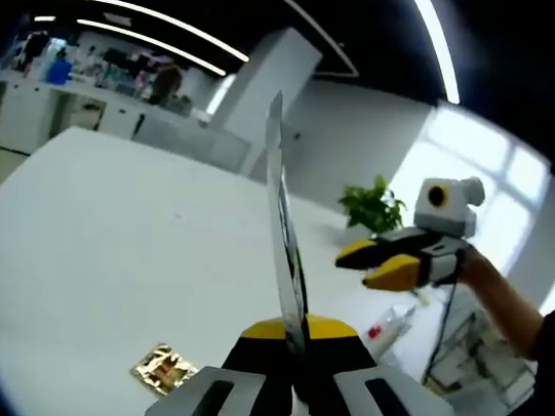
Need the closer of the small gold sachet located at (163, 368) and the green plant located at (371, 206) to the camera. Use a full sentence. Comparing the small gold sachet located at (163, 368) with the green plant located at (371, 206), the nearer to the camera is the small gold sachet.
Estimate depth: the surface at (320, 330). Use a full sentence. The camera is separated from the surface at (320, 330) by 0.08 m.
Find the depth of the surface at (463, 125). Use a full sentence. Looking through the camera, the surface at (463, 125) is about 1.73 m away.
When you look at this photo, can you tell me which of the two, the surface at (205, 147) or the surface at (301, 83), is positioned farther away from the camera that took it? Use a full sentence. When the surface at (205, 147) and the surface at (301, 83) are compared by camera distance, the farther is the surface at (301, 83).
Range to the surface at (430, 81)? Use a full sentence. The z-distance from the camera to the surface at (430, 81) is 2.00 m.
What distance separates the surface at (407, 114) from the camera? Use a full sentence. The range from the camera to the surface at (407, 114) is 2.21 m.
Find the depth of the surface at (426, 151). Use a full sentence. The distance from the camera to the surface at (426, 151) is 2.02 m.
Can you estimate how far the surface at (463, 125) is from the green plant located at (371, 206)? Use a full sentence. The distance from the green plant located at (371, 206) to the surface at (463, 125) is 2.13 m.
